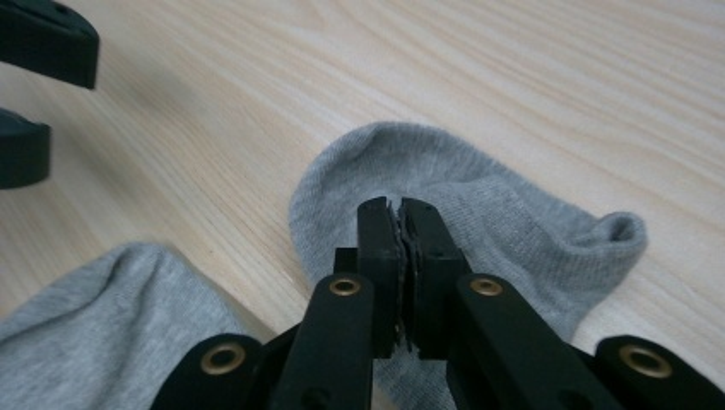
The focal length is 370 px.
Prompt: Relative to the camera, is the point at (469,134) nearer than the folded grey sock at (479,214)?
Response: No

